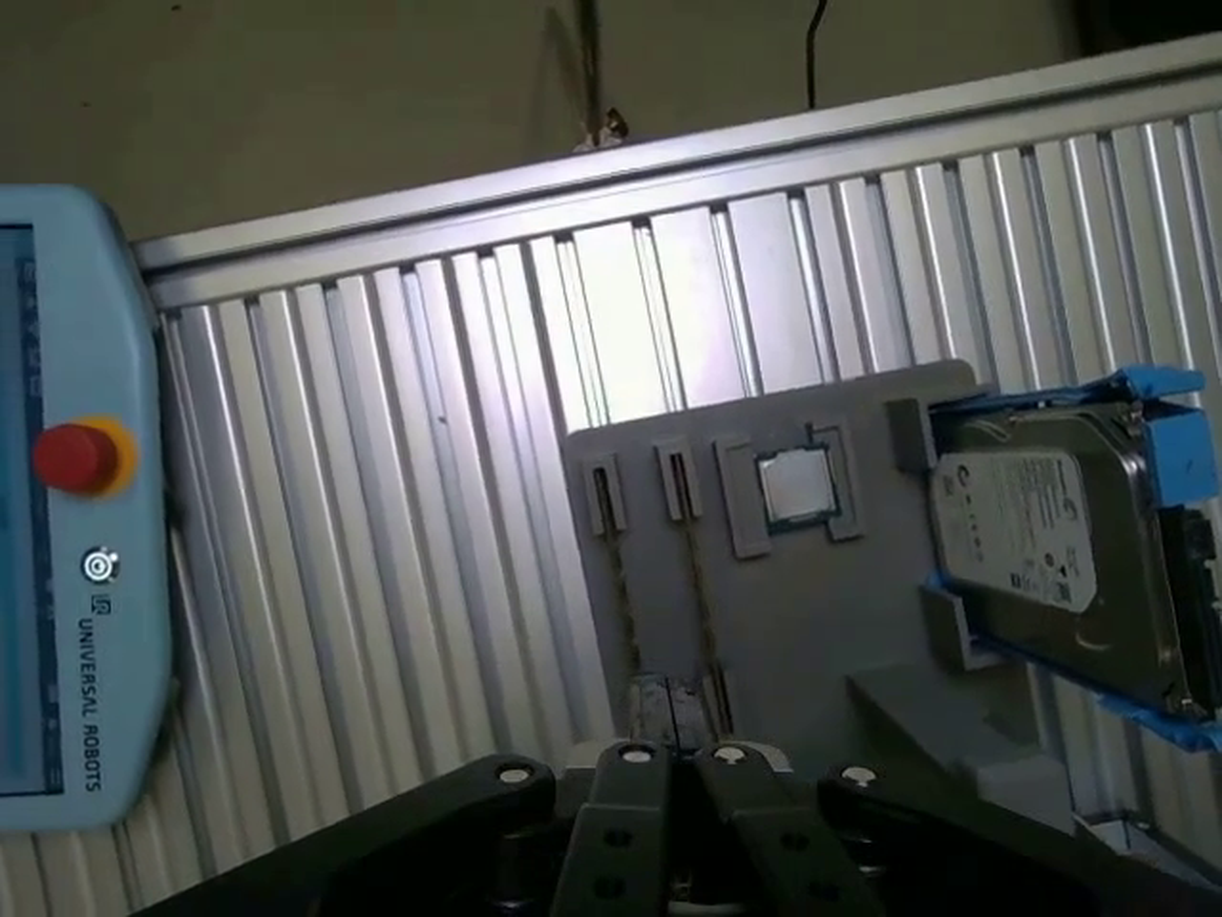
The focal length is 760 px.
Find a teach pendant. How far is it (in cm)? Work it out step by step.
Position in the image: (77, 554)
Endpoints: (85, 193), (85, 828)
Span in the image = 828 - 193 = 635 px
Real span: about 29.0 cm
Distance from the camera = focal length * real span / span in the image = 760 * 29.0 / 635 = 34.7 cm
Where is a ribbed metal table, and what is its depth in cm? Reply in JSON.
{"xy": [382, 495], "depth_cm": 37.6}
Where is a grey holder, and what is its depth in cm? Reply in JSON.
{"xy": [802, 631], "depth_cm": 37.2}
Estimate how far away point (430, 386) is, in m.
0.377
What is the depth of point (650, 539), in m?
0.370
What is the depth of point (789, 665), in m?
0.372
